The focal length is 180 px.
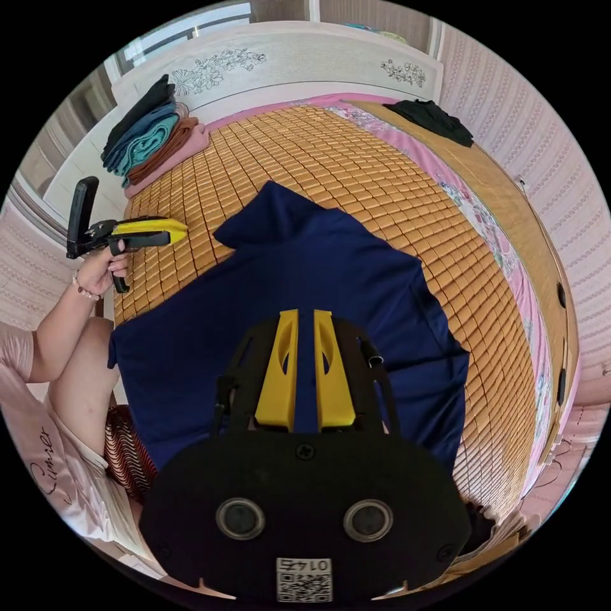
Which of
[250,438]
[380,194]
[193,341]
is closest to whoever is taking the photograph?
[250,438]

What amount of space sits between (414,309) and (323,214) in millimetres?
191

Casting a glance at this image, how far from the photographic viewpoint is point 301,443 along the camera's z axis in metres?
0.046

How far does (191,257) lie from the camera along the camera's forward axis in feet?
0.809

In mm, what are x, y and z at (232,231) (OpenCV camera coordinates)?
(-117, -127, 255)

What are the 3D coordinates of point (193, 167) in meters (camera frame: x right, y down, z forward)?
(-0.295, -0.376, 0.320)

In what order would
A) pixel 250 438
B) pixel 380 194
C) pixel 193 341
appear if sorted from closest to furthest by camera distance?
1. pixel 250 438
2. pixel 193 341
3. pixel 380 194

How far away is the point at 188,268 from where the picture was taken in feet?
0.793

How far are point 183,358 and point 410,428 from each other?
1.060 ft

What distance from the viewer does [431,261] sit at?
0.800 feet

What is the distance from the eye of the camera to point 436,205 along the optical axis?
0.278 meters

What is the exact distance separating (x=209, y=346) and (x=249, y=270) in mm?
116

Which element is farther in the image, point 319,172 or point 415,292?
point 319,172

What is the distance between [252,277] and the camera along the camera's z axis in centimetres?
23.3

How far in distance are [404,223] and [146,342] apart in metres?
0.466

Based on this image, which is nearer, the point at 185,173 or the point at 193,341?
the point at 193,341

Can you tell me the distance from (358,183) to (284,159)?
0.171 m

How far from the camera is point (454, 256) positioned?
9.75 inches

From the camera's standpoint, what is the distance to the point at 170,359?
0.675 ft

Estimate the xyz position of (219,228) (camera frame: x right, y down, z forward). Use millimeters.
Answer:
(-143, -138, 258)

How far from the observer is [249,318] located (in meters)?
0.220

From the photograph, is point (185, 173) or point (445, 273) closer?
point (445, 273)

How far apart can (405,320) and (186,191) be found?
1.602ft
